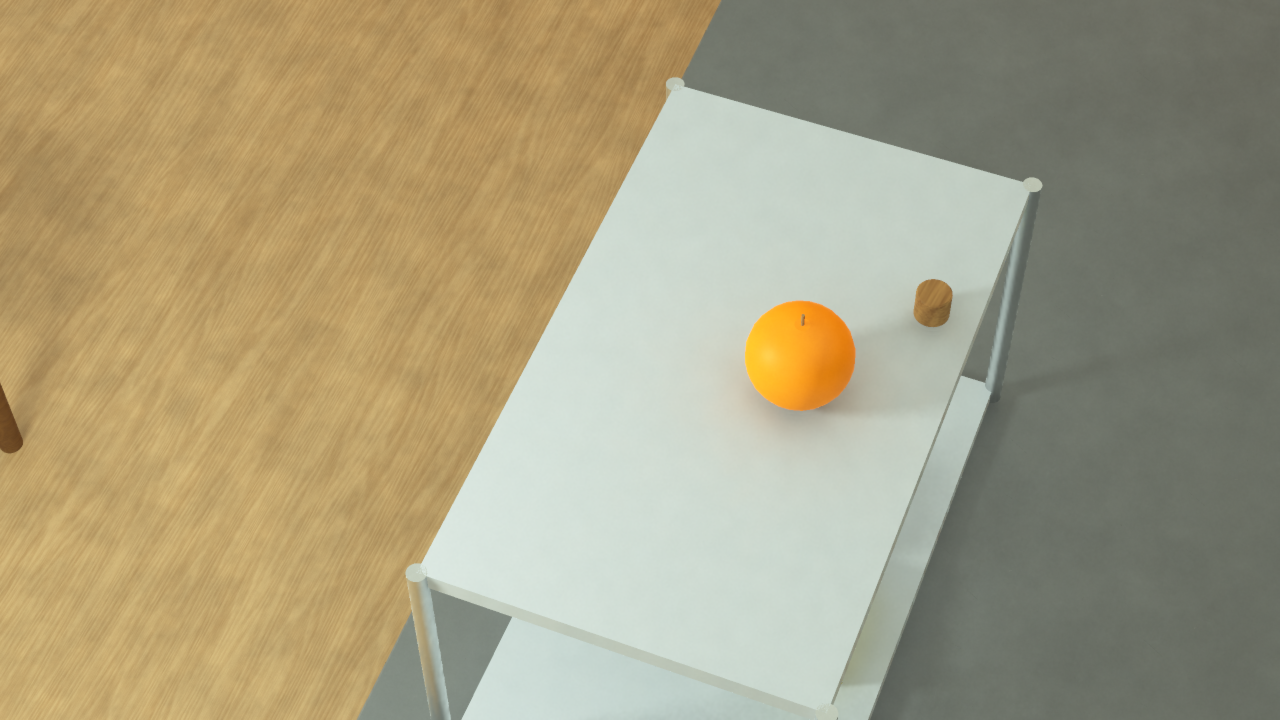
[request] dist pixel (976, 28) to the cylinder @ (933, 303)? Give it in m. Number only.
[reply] 0.66
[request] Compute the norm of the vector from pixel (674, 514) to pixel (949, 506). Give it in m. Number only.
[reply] 0.40
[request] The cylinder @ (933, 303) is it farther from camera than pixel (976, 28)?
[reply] No.
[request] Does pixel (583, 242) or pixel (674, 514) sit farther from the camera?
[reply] pixel (583, 242)
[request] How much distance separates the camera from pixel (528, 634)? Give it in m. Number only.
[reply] 1.82
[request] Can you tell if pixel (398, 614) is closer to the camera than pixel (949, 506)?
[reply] No.
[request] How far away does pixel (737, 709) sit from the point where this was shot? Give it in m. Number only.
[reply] 1.78
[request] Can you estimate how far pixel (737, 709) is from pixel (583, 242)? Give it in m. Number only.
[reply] 1.22
